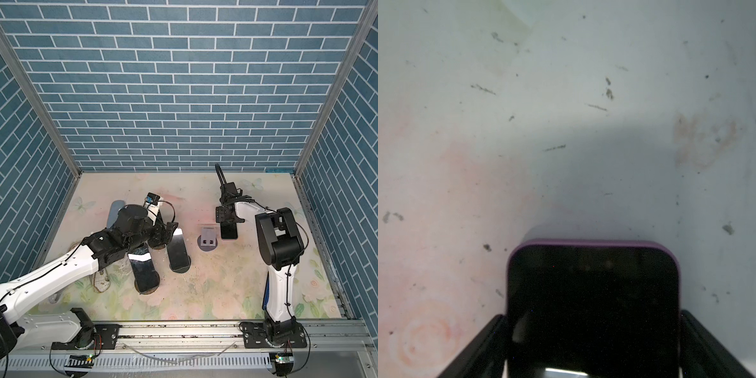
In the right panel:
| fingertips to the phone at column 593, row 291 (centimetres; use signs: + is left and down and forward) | [+0, -2, +0] |
